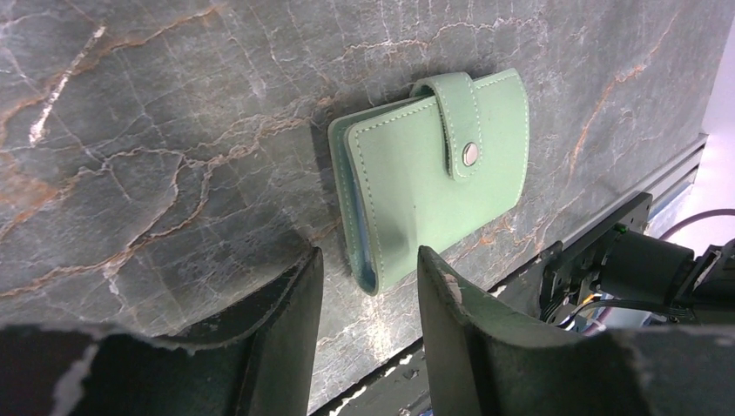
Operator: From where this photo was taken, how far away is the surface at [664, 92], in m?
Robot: Approximately 0.348 meters.
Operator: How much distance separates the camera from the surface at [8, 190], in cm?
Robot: Approximately 9.1 centimeters.
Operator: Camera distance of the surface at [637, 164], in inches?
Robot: Approximately 14.2 inches.
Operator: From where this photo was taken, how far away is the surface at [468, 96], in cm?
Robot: Approximately 15.2 centimeters.
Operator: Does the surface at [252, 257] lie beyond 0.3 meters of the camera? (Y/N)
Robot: N.
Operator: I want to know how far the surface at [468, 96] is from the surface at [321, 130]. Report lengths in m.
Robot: Approximately 0.062 meters.
